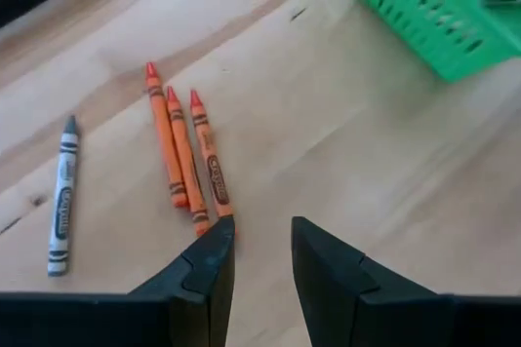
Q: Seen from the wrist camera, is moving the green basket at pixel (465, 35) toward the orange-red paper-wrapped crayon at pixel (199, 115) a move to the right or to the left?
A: left
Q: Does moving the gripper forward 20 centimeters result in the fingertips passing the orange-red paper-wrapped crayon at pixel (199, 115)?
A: Yes.
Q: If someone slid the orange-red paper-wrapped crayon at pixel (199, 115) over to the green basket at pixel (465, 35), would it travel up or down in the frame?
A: up
